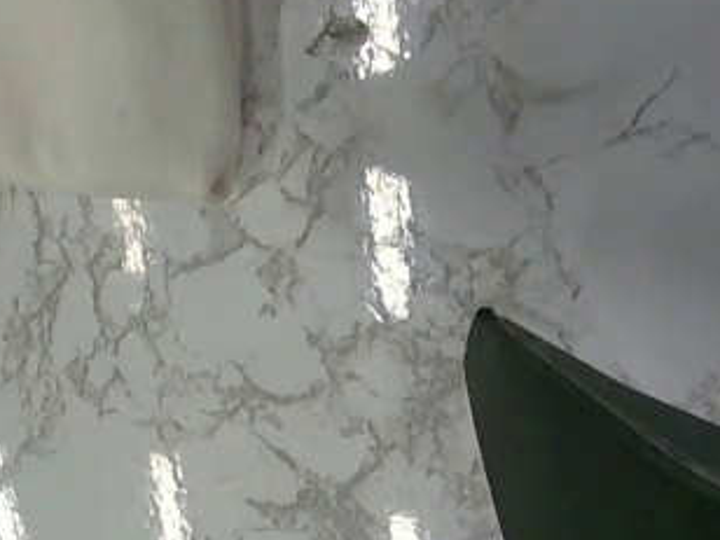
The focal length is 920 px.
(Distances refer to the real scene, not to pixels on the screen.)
<question>Judging from the image, how far is pixel 8,5 from pixel 323,230?</question>
<answer>0.082 m</answer>
<question>the depth at pixel 188,125?</question>
<answer>0.181 m</answer>
<question>Report the depth value at pixel 8,5.</question>
<answer>0.183 m</answer>
<question>camera to pixel 435,230 distance pls</question>
<answer>0.183 m</answer>
<question>I'd like to know the distance between pixel 630,129 and pixel 435,230.</question>
<answer>0.041 m</answer>
<question>What is the depth value of pixel 347,171?</question>
<answer>0.185 m</answer>
<question>what is distance of pixel 323,230 to the camera</question>
<answer>0.193 m</answer>
<question>Which is closer to where the photo was taken from, pixel 630,129 or pixel 634,445?</question>
<answer>Pixel 634,445</answer>
